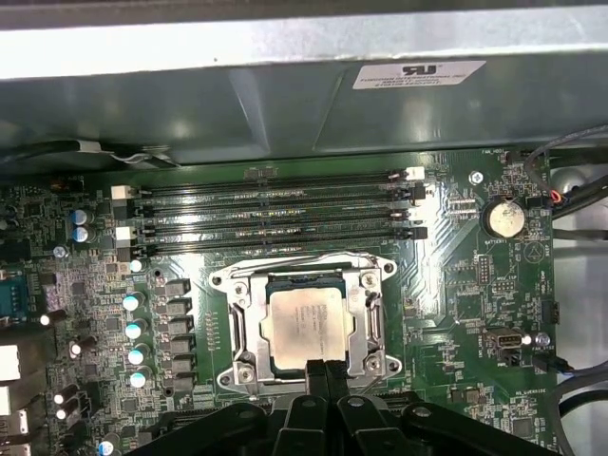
Prompt: To grasp the round coin battery, what opening width is needed? (Unit: mm) No need to be exact. Answer in JSON.
Response: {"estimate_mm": 23}

Prompt: How far is the green motherboard @ (457, 285) away from the cpu cover @ (366, 327)? (Unit: mm) No need to be exact. Answer in JSON.
Response: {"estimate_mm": 57}

Prompt: What is the depth value of the round coin battery? (Unit: mm) No need to be exact. Answer in JSON.
Response: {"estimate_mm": 204}

